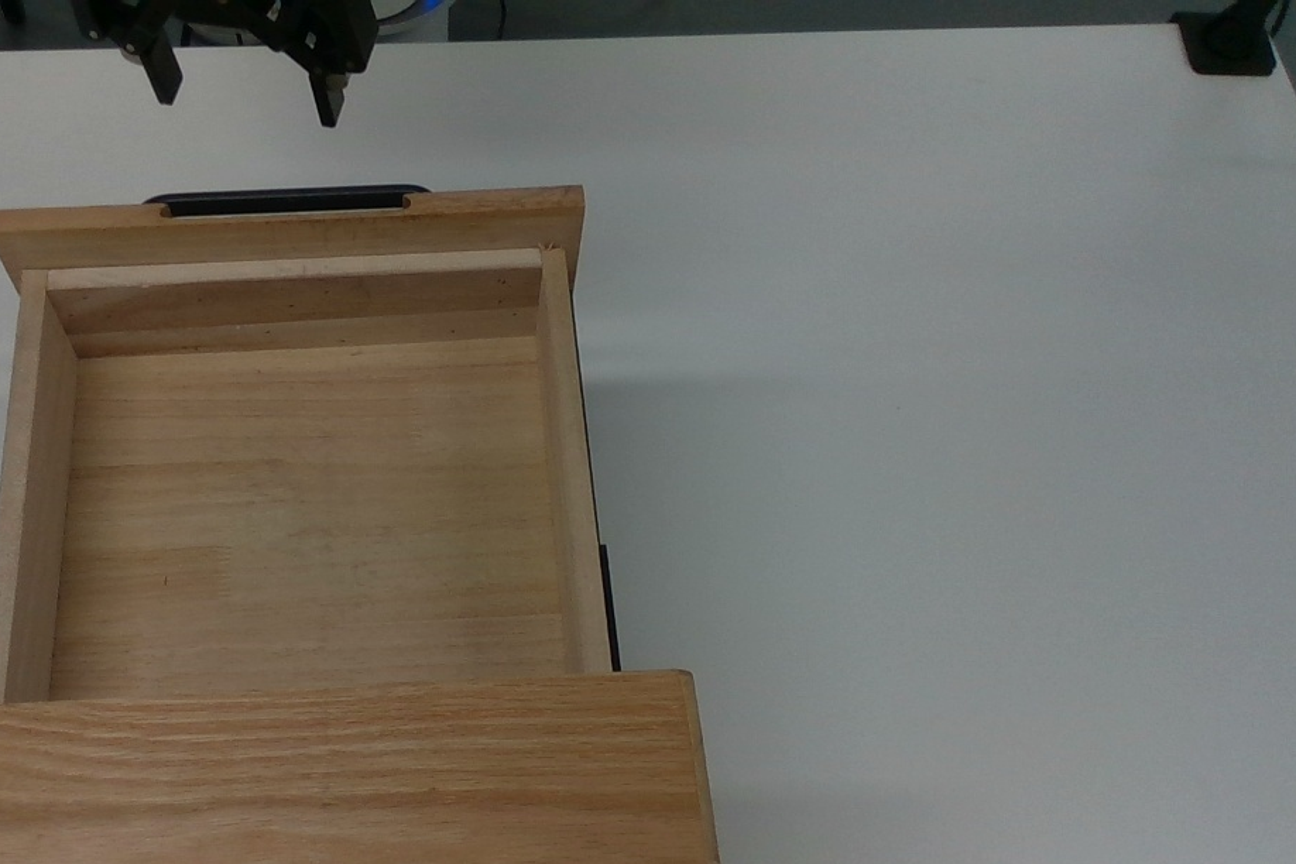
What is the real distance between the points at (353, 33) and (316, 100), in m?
0.06
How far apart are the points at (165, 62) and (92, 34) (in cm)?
4.2
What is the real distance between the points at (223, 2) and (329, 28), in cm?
5.1
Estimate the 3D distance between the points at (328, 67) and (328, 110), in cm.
3.5
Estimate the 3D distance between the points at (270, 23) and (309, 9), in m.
0.03
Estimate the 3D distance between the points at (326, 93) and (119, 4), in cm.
11.5
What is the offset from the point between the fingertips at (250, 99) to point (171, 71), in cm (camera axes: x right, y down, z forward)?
-4.3, -1.5, -0.1
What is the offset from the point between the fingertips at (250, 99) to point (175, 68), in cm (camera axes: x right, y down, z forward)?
-4.1, -1.8, 0.3
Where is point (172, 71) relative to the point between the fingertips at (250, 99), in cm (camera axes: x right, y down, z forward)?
-4.2, -1.6, 0.1
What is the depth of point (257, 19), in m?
0.60
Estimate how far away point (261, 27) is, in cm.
60.6
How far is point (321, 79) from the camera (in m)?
0.64
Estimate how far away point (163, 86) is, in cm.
67.4
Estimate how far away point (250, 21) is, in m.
0.60
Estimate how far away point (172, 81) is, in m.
0.69
